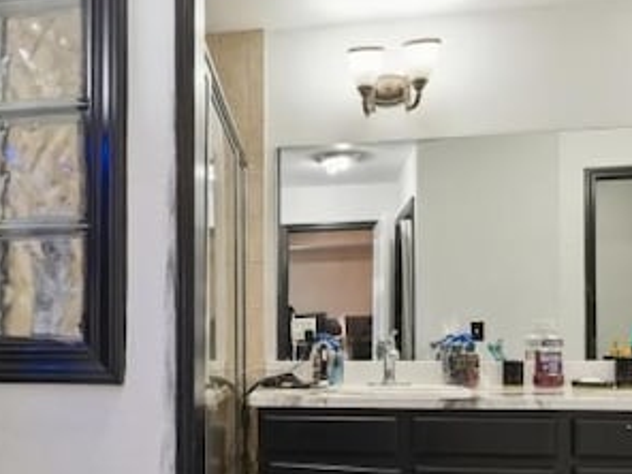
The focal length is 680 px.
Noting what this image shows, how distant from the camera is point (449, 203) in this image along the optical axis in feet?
10.1

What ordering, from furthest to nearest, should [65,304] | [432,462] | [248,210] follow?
[248,210] → [432,462] → [65,304]

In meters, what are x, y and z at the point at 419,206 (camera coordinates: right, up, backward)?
(0.42, 0.13, -3.06)

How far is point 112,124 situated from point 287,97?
6.67 ft

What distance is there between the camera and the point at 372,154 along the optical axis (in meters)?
3.08

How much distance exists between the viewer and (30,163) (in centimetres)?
112

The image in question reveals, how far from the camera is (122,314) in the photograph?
1073 millimetres

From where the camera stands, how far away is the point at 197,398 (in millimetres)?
1091

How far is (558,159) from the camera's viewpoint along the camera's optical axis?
307cm

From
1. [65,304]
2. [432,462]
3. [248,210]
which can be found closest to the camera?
[65,304]

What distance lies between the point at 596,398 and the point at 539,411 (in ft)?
0.67

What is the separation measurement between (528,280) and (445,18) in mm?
1158

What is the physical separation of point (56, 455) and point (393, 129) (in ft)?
7.63

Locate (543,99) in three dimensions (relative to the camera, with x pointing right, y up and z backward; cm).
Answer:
(91, 56, -309)

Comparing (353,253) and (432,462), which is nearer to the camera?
(432,462)

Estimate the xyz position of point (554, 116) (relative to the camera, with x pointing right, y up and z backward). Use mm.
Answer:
(953, 489, -3090)

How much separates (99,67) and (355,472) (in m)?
1.78

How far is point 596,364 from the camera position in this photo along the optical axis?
296cm

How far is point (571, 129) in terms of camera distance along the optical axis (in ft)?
10.1

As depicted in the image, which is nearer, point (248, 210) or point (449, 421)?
point (449, 421)

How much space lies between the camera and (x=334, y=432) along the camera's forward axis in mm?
2418

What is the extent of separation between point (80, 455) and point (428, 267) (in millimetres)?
2130
